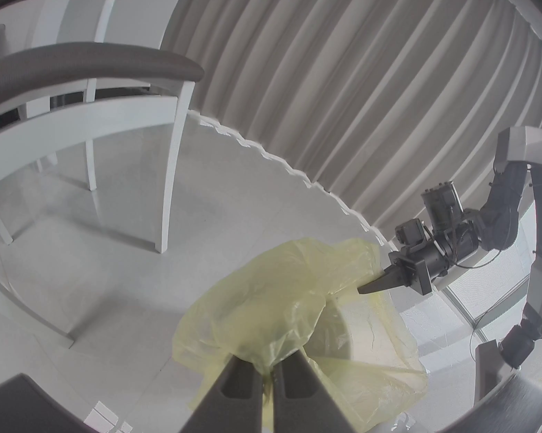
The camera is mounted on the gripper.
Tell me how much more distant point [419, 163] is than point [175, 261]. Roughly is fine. 22 inches, approximately.
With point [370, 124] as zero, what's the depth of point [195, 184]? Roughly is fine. Depth difference is -13 inches.
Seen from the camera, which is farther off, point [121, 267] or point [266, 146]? That's point [266, 146].
